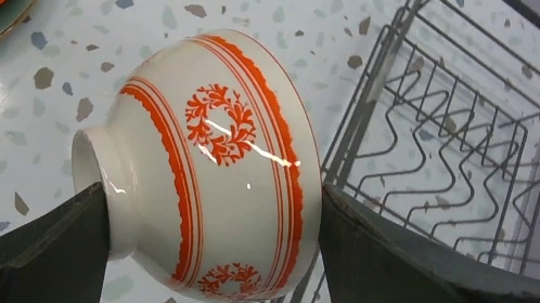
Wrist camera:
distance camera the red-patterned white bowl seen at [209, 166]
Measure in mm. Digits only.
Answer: 129
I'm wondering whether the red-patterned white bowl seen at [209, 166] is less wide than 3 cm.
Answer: No.
